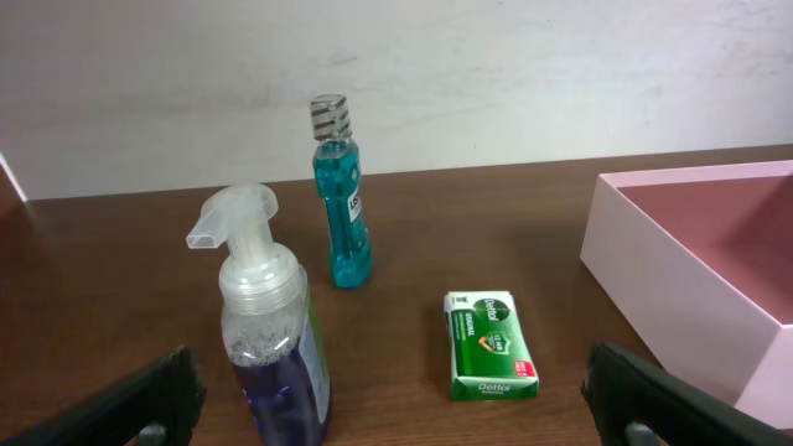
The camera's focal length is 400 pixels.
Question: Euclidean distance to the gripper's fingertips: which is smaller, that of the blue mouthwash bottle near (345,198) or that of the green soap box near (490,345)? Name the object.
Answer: green soap box

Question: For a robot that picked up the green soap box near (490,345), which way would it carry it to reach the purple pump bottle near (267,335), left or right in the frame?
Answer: left

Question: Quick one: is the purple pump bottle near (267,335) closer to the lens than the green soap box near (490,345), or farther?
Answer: closer

